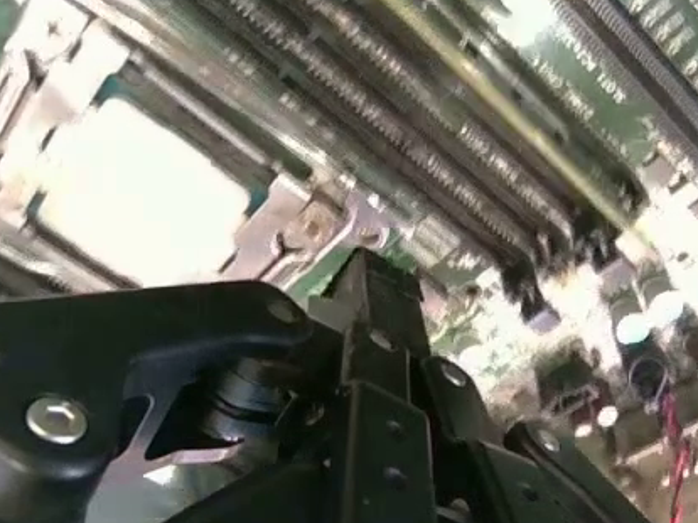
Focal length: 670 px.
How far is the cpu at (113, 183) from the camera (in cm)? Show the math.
Actual span ≈ 4.8 cm
Endpoints: (52, 142), (225, 257)
Span in pixels = √((225 - 52)² + (257 - 142)²) = 208 px
Distance = focal length · actual span / span in pixels = 670 · 4.8 / 208 = 15.5 cm
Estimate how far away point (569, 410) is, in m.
0.191
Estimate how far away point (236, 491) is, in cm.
8.1
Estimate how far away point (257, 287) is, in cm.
11.7
